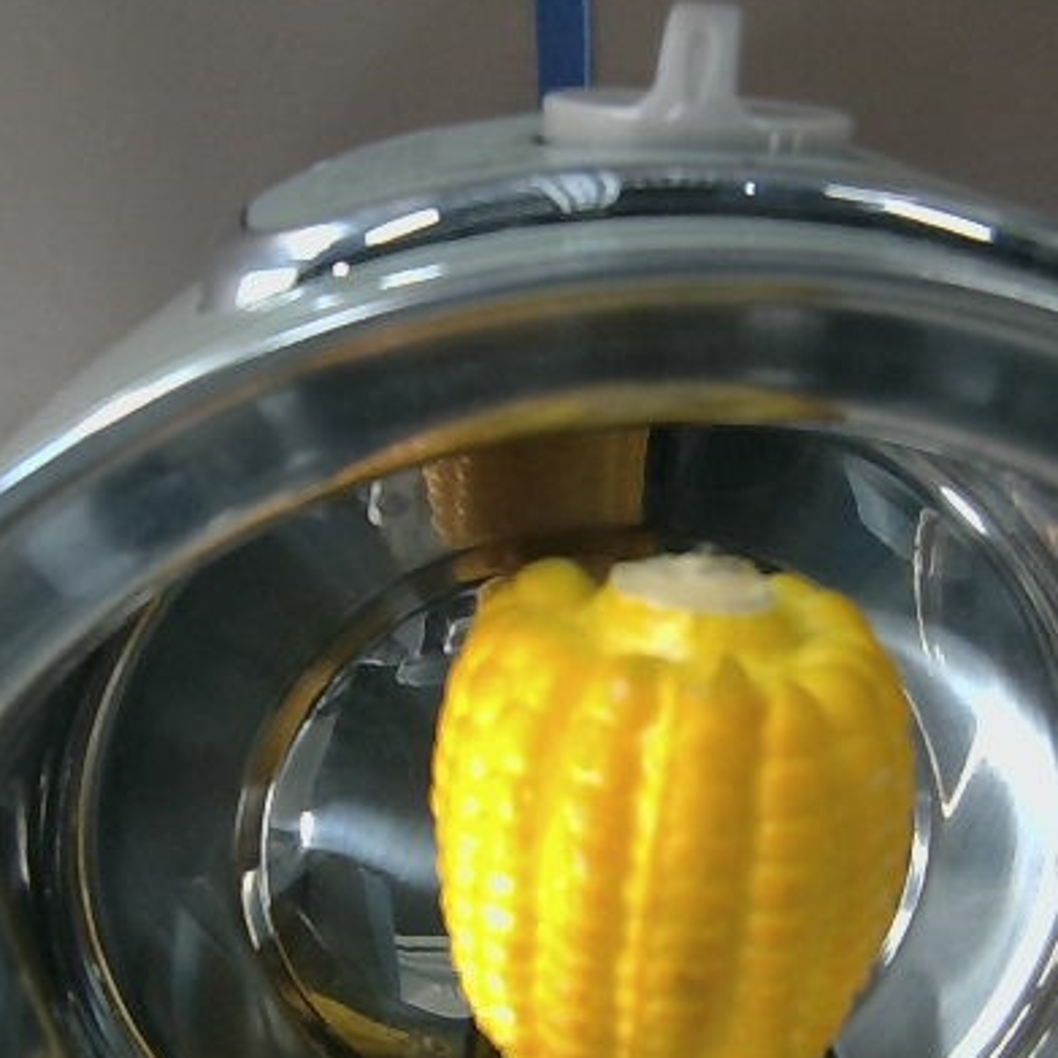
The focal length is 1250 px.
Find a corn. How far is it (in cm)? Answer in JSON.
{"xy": [675, 780], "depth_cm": 11.8}
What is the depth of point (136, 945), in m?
0.22
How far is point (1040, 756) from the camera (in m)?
0.23
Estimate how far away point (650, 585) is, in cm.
13.0
